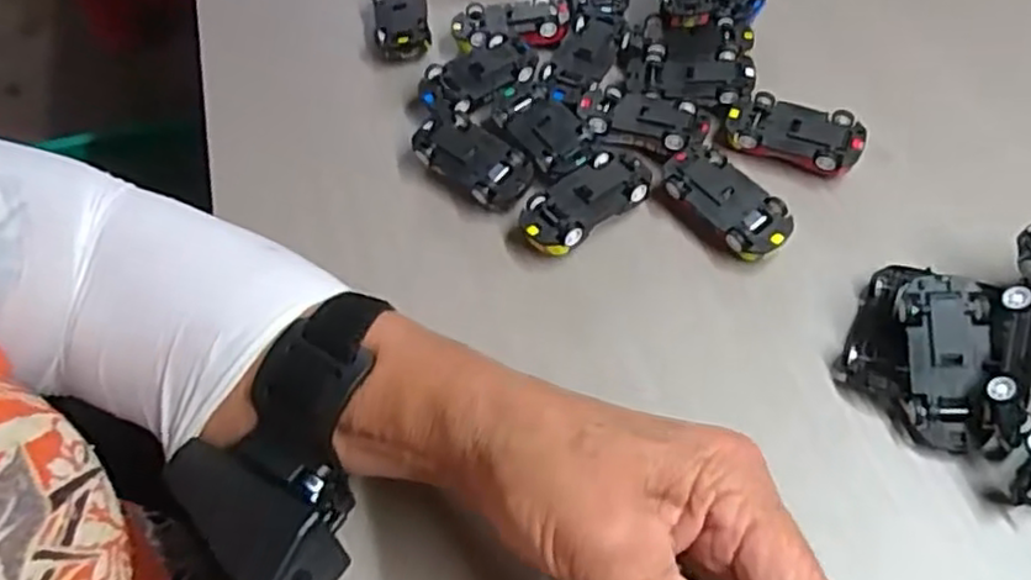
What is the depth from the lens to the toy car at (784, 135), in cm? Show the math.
Edges: (725, 112), (863, 152)
True size parallel to the image plane: about 7.0 cm
Size in the image = sqrt((863 - 725)^2 + (152 - 112)^2) = 144 px
Focal length: about 810 px
Depth = focal length * true size / size in the image = 810 * 7.0 / 144 = 39.4 cm
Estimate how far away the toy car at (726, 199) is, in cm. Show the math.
Edges: (667, 162), (780, 250)
True size parallel to the image plane: about 6.6 cm
Size in the image = sqrt((780 - 667)^2 + (250 - 162)^2) = 143 px
Depth = focal length * true size / size in the image = 810 * 6.6 / 143 = 37.4 cm
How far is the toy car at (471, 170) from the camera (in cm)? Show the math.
Edges: (418, 127), (522, 196)
True size parallel to the image plane: about 6.0 cm
Size in the image = sqrt((522 - 418)^2 + (196 - 127)^2) = 125 px
Depth = focal length * true size / size in the image = 810 * 6.0 / 125 = 38.9 cm
